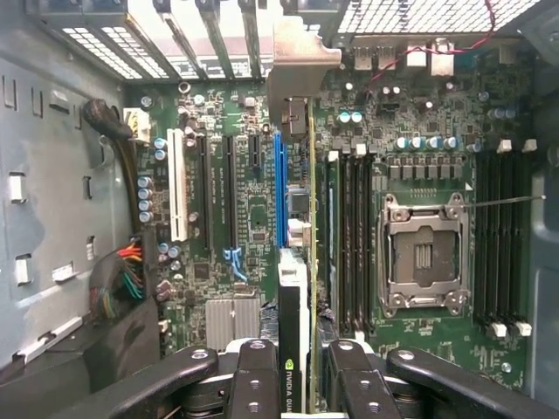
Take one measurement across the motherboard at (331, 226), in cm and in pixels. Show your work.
True span ≈ 30.5 cm
Edge pixels: (157, 235), (529, 217)
Span in pixels = √((529 - 157)² + (235 - 217)²) = 372 px
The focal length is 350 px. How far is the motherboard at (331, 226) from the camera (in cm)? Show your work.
Depth = focal length · true span / span in pixels = 350 · 30.5 / 372 = 28.7 cm
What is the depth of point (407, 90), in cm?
27.3
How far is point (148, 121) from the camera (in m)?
0.27
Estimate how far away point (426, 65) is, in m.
0.25
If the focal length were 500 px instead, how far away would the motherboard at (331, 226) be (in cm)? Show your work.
Depth = focal length · true span / span in pixels = 500 · 30.5 / 372 = 41.0 cm
